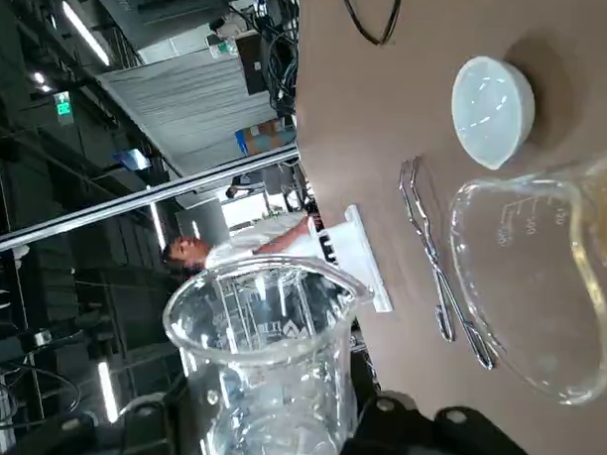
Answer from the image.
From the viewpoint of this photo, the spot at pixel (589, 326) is 137 millimeters away.
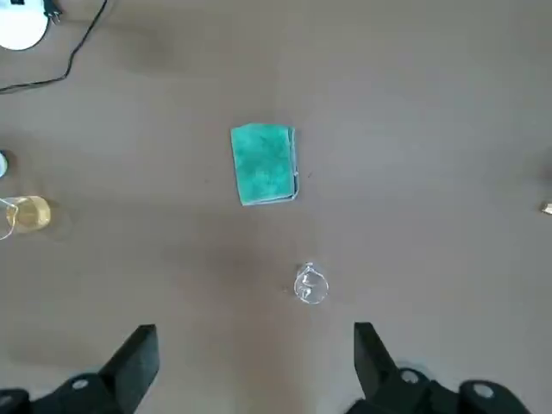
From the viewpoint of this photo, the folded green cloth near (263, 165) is 627 millimeters away.
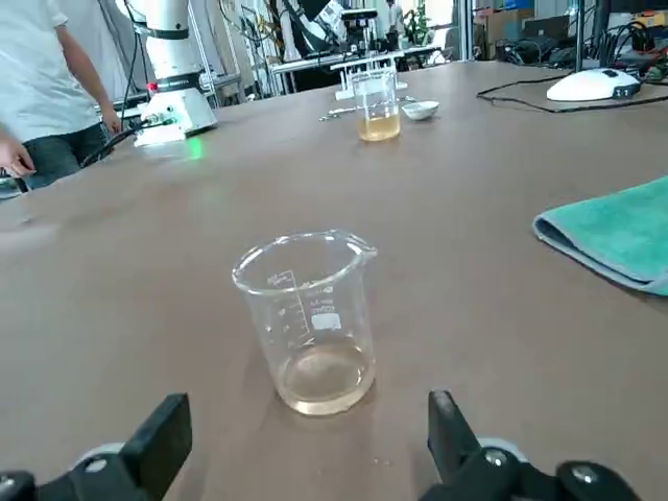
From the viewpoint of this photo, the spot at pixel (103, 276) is 375 millimeters away.
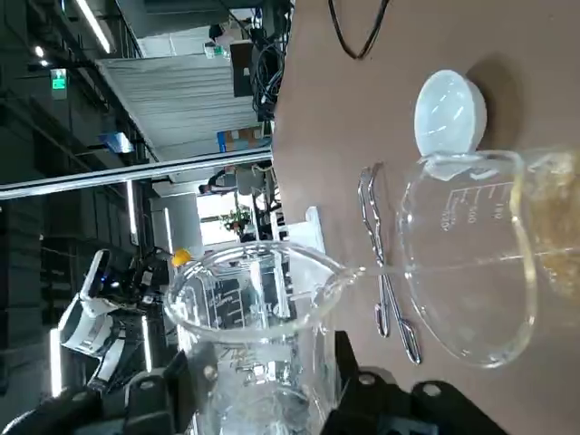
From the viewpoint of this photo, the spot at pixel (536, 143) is 198 millimeters away.
